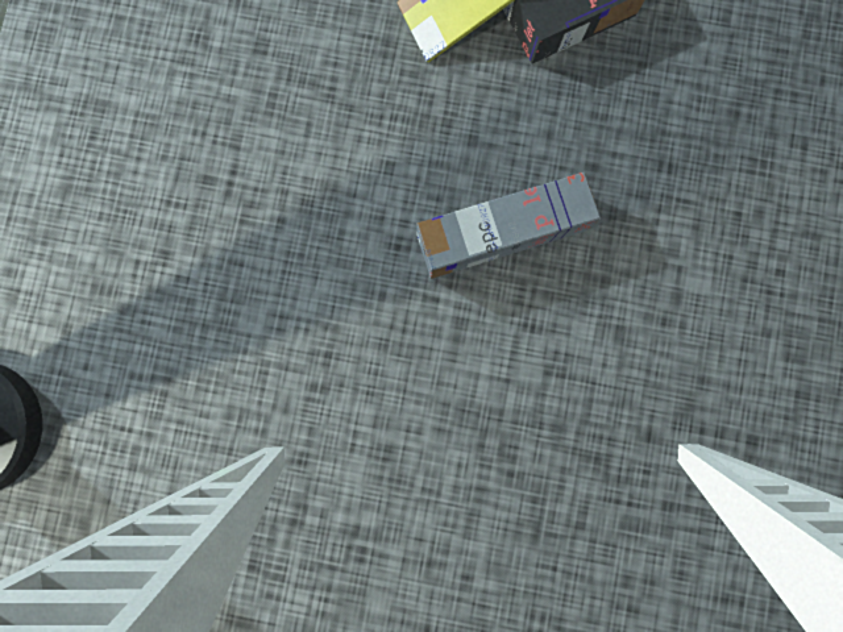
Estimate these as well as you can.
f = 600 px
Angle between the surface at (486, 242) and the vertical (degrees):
90
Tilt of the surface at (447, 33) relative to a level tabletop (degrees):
25
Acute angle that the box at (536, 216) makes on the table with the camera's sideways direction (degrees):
17
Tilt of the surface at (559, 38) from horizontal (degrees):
89
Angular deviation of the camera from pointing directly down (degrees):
6
